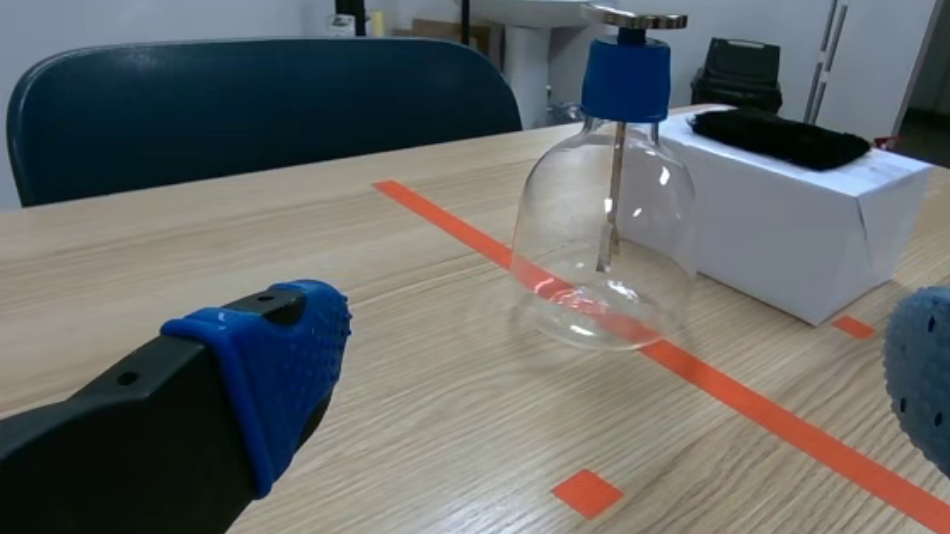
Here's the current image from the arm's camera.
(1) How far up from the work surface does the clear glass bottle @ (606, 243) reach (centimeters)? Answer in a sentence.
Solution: I'd say 13.6 cm.
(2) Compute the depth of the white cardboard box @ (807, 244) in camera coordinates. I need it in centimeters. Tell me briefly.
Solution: Around 36.2 cm.
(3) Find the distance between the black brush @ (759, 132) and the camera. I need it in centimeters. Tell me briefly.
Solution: 40.5 cm, roughly.
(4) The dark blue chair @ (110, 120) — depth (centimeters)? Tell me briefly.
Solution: 47.0 cm or so.
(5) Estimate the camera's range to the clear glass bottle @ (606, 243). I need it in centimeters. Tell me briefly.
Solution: 30.3 cm from the camera.
